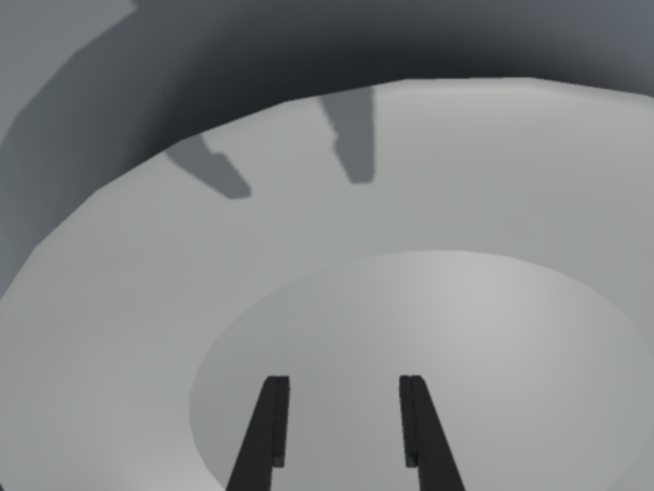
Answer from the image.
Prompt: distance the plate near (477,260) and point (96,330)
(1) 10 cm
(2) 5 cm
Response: 1

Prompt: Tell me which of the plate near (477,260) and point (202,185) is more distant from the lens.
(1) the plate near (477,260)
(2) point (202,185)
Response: 1

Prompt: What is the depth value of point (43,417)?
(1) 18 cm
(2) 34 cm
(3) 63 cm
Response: 1

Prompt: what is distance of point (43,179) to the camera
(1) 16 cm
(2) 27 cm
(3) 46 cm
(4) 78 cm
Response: 1

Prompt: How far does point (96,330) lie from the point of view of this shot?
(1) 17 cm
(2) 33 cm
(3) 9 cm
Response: 1

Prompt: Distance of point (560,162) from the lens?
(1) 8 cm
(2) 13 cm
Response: 2

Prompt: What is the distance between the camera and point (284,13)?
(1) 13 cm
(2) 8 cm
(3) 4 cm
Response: 1

